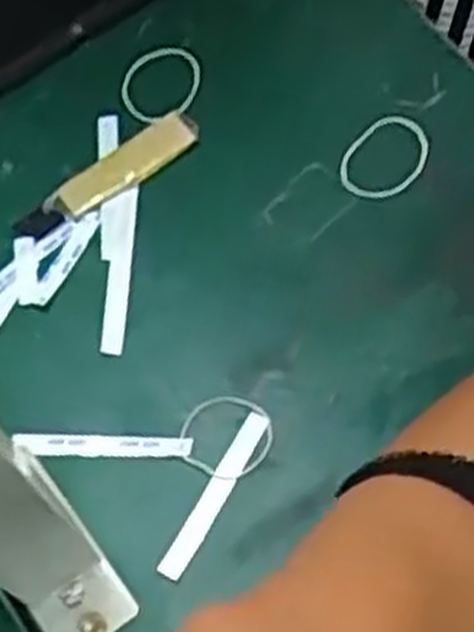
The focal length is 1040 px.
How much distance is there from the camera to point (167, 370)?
1.644 feet

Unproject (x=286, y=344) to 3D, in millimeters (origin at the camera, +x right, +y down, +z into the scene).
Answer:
(24, 14, 507)

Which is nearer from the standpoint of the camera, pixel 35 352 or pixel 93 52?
pixel 35 352

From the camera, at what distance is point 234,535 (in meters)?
0.466

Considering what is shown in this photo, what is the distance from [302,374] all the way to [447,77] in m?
0.190

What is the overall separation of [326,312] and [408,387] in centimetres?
5.6

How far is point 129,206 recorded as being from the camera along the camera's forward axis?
54.3cm

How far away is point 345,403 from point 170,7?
0.262m

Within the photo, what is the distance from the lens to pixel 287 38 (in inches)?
23.08

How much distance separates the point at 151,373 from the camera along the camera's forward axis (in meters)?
0.500

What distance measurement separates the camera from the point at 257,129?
0.555 m

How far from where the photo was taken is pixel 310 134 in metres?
0.554

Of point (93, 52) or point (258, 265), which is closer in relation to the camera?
point (258, 265)

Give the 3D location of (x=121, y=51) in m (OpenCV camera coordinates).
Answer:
(-0.064, -0.146, 0.598)

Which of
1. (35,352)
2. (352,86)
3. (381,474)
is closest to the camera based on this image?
(381,474)

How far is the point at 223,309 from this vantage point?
0.520 m

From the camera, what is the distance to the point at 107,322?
514mm

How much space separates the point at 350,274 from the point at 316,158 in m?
0.067

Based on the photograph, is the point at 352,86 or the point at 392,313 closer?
the point at 392,313

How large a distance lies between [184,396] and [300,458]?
0.065 m

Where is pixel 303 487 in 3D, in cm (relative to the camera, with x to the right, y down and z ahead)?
(3.1, 8.0, 47.7)

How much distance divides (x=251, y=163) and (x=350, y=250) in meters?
0.071

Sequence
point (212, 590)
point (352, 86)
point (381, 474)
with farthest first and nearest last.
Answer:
point (352, 86)
point (212, 590)
point (381, 474)
